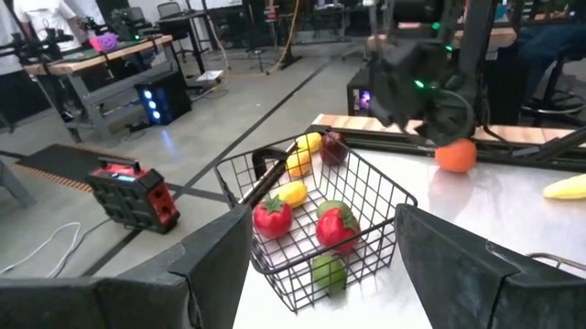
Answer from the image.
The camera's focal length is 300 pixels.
Operator: If an editor dragged the two together until they overlapped, respecting occlusion by depth, which of the computer tower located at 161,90 or the round green pebbled fruit located at 328,273 would stay fully visible?
Robot: the round green pebbled fruit
Operator: If a visual-servo error is the round green pebbled fruit located at 328,273's pixel position minus the computer tower's, does the x part of that error point right or left?
Robot: right
Operator: Compared with the round green pebbled fruit located at 328,273, does the computer tower need the focus ring turned more toward minimum focus?
Robot: no
Operator: Suppose the robot is aiming for the round green pebbled fruit located at 328,273 but is positioned above the computer tower by mistake. To fix this, should it move right or left?
Robot: right
